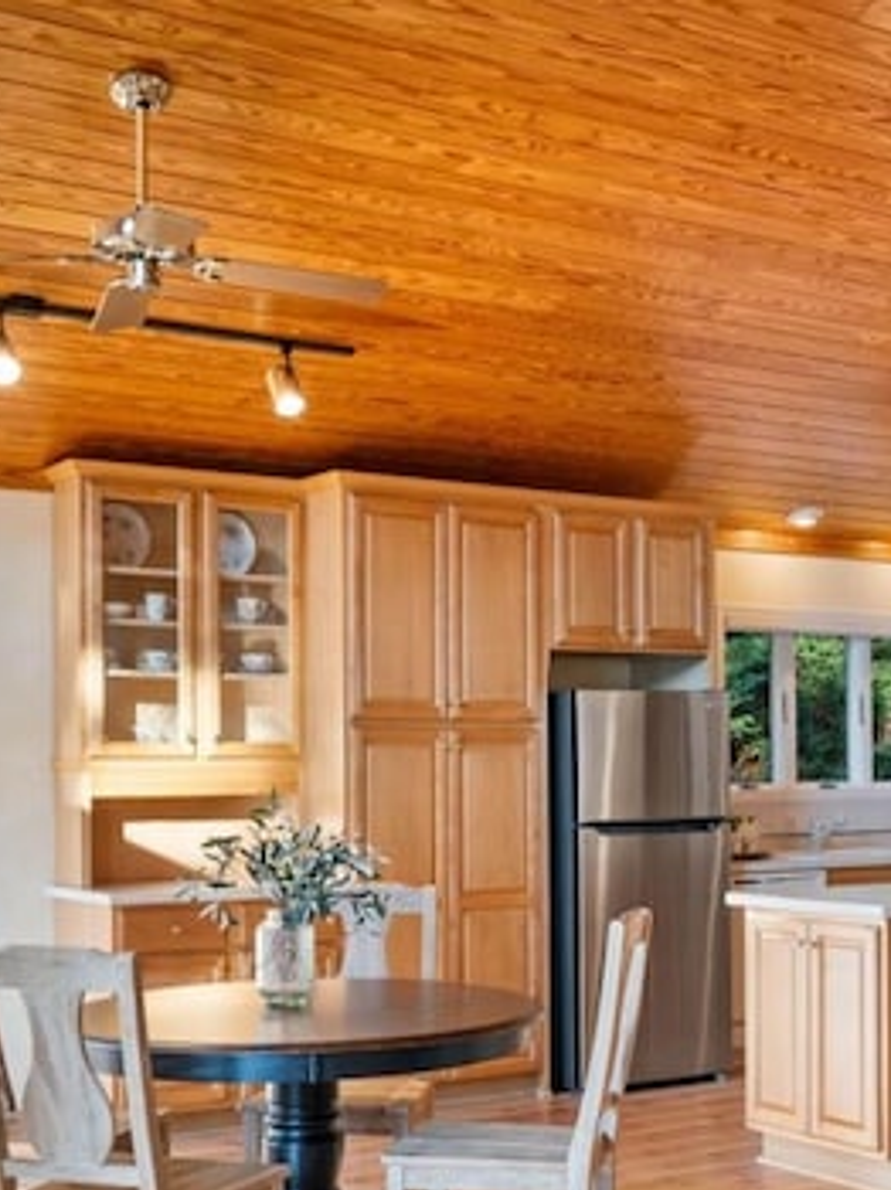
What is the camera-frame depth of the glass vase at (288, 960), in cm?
428.1
